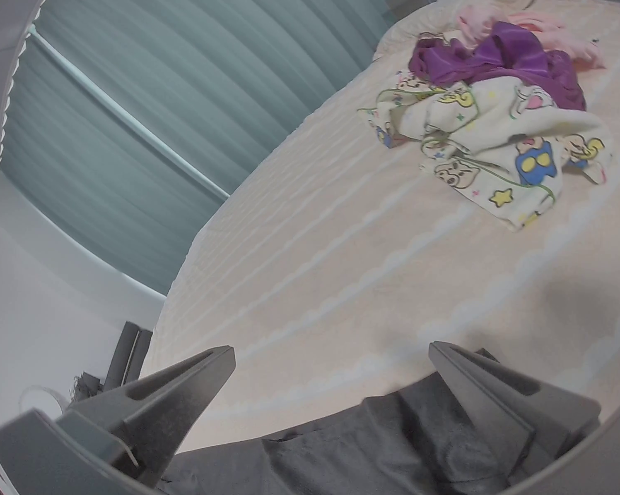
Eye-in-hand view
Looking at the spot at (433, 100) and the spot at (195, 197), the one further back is the spot at (195, 197).
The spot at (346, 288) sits 0.222 m from the camera.
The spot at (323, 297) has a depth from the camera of 0.240 m.
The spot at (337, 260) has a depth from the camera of 0.255 m.
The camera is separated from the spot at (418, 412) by 0.107 m.
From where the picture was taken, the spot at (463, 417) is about 0.088 m away.
